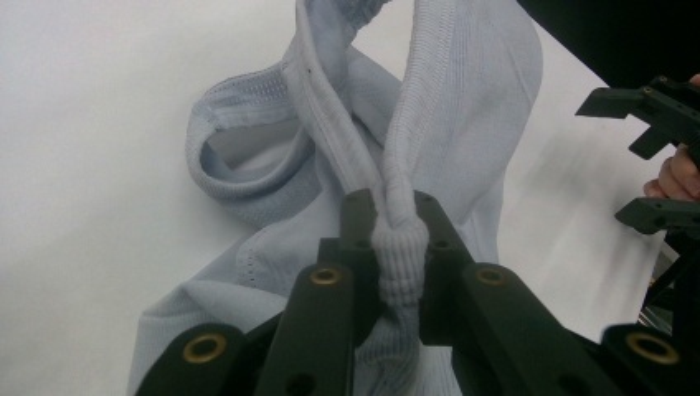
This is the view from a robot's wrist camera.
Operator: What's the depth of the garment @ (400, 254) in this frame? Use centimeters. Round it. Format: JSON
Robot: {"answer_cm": 8}
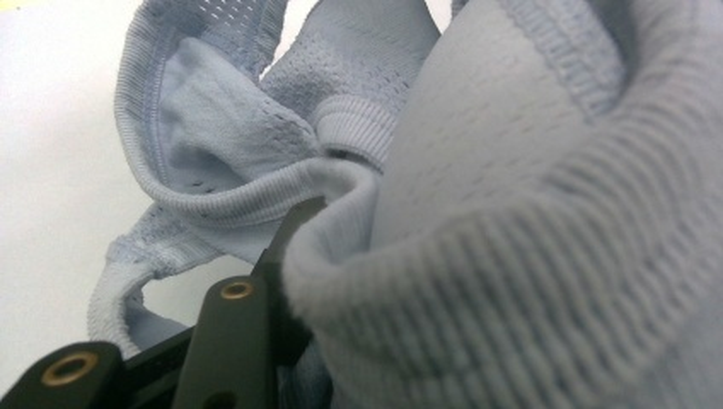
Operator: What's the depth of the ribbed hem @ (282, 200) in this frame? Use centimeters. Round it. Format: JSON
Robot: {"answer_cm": 13}
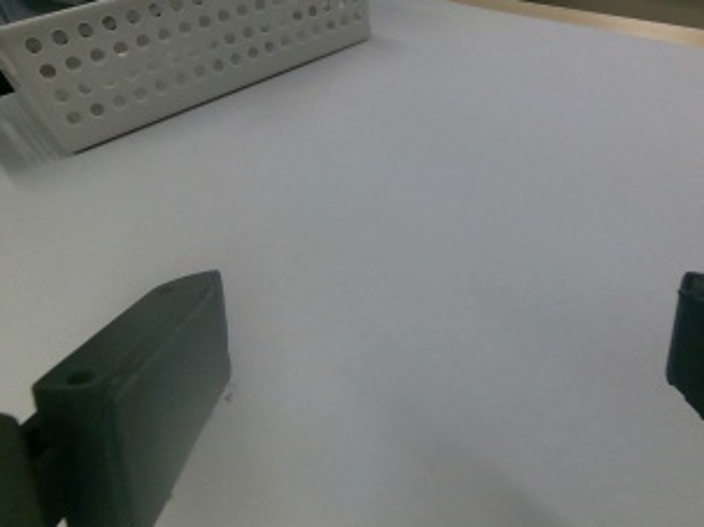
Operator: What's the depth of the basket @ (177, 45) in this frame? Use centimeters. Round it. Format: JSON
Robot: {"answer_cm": 36}
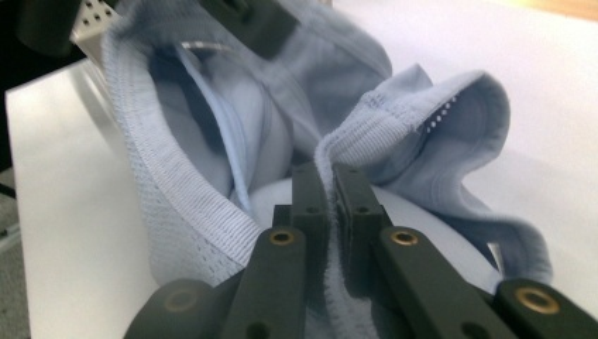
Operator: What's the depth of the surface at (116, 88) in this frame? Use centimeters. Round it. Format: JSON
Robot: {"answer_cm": 11}
